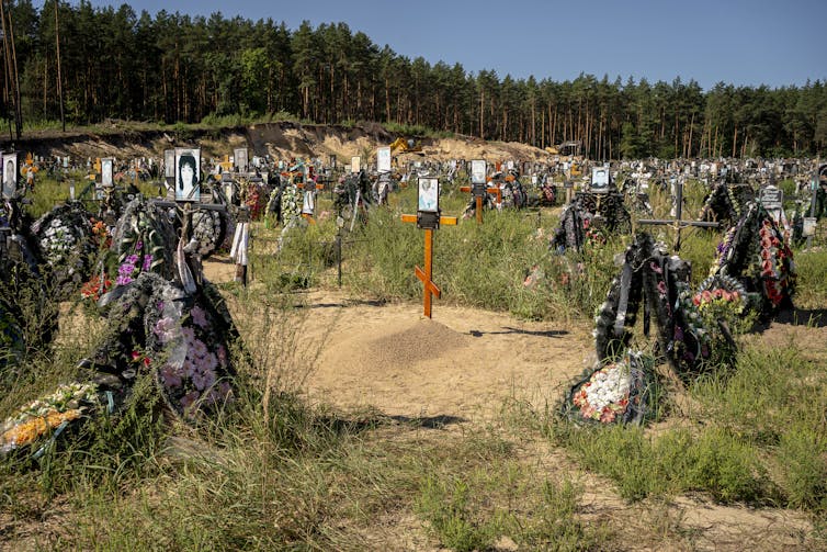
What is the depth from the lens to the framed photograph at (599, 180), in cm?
950.8
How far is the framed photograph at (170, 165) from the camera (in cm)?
816.0
